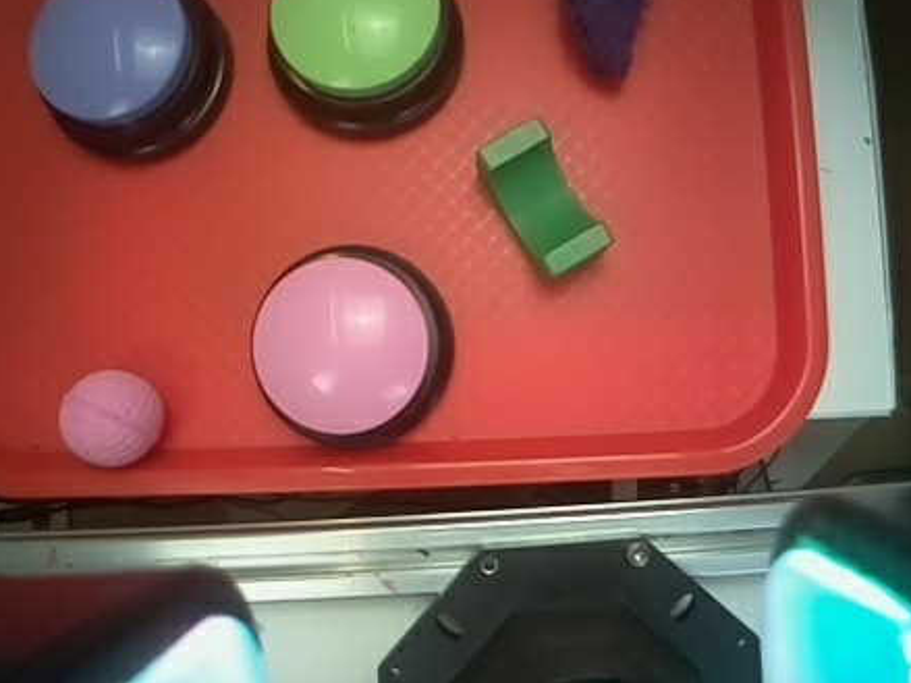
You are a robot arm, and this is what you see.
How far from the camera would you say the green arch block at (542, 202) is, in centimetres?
29.7

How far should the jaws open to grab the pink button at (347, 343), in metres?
0.080

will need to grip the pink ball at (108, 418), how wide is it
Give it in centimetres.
4.1

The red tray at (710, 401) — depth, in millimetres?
310

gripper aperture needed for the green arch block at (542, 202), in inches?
1.2

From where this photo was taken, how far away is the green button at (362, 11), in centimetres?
28.4

